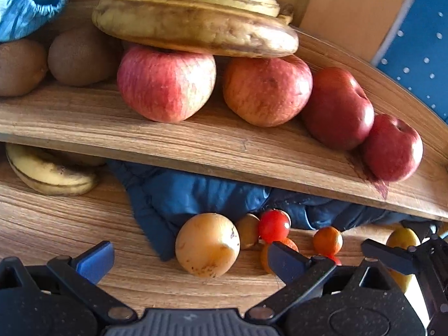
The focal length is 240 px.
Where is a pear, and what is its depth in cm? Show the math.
Position in the image: (207, 246)
Opposite edges: (175, 245), (240, 245)
Apparent size = 240 - 175 = 65 px
True size ≈ 4.5 cm
Distance from the camera = focal length · true size / apparent size = 240 · 4.5 / 65 = 16.6 cm
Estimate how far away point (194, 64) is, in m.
0.129
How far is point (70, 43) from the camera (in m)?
0.143
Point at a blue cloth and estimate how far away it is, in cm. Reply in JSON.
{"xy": [189, 197], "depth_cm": 17.3}
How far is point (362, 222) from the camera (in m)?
0.212
